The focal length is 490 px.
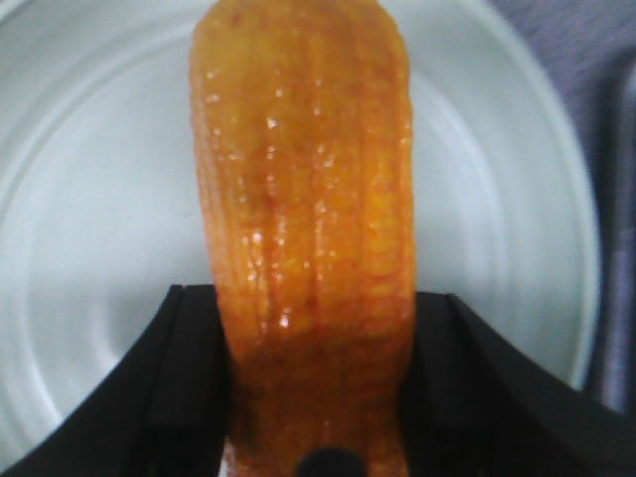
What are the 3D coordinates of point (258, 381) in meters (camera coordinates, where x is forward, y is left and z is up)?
(0.092, 0.011, -0.031)

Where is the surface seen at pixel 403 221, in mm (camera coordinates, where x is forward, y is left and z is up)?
(92, -16, -1)

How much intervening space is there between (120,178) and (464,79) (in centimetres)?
11.3

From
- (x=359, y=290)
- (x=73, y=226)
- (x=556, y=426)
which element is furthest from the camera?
(x=73, y=226)

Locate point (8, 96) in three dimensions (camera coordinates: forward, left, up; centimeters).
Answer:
(13.8, 8.7, 3.3)

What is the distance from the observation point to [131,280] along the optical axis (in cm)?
14.9

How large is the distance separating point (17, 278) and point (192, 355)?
0.286 ft

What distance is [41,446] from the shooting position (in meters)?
0.07

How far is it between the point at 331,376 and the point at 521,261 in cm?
9.6

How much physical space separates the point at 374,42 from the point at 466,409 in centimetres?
6.5

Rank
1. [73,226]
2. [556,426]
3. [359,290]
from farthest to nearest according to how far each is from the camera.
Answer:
[73,226] > [359,290] > [556,426]

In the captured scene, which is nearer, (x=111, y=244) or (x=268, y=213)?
(x=268, y=213)

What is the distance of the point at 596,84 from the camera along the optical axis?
16.6 centimetres

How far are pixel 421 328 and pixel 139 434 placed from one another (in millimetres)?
55

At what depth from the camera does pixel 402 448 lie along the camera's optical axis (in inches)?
3.83

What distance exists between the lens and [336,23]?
3.36 inches

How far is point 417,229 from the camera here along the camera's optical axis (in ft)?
0.53

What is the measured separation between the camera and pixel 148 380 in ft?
0.26

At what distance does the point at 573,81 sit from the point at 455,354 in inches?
4.60

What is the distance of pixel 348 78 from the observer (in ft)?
0.28

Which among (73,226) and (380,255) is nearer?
(380,255)

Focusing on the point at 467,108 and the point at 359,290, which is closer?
the point at 359,290

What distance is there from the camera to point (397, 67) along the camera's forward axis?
0.295 feet
